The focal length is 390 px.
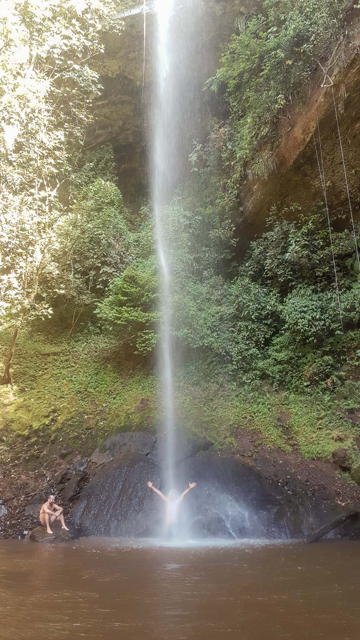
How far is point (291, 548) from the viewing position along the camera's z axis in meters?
6.20

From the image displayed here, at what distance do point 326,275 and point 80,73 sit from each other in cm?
946

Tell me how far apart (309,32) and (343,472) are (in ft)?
37.2

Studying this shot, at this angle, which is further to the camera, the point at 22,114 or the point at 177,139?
the point at 177,139

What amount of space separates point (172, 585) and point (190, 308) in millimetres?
7970

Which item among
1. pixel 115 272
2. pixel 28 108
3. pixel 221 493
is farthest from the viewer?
pixel 115 272

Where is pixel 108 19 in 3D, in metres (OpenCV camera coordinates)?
(-2.62, -11.00, 14.45)

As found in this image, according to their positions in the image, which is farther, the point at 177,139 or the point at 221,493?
the point at 177,139

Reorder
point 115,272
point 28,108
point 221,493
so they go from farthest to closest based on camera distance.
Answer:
point 115,272
point 28,108
point 221,493

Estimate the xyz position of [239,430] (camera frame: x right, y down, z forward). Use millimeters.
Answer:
(1515, 2815, 10016)

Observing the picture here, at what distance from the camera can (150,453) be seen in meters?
9.16

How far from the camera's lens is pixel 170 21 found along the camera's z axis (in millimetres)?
15969

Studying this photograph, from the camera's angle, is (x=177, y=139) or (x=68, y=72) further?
(x=177, y=139)

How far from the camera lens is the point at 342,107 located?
10.5 m

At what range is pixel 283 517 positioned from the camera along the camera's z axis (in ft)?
24.1

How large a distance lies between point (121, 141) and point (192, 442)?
561 inches

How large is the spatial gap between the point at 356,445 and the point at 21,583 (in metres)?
7.42

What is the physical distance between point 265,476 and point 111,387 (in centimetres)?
525

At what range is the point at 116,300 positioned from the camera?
38.9 ft

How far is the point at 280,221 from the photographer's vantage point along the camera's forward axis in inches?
522

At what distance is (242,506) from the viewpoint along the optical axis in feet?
25.4

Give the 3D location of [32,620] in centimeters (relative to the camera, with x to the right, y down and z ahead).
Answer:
(-125, 255, 335)

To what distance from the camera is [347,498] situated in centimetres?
776
